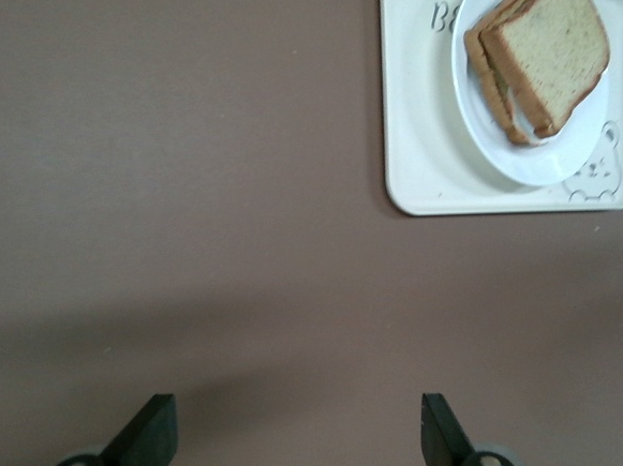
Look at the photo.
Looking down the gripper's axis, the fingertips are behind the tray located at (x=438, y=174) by 0.25 m.
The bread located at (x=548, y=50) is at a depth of 0.38 m.
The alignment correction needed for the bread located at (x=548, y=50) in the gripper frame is 0.22 m to the right and 0.22 m up.
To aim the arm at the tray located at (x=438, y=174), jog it 0.12 m to the right and 0.11 m up.
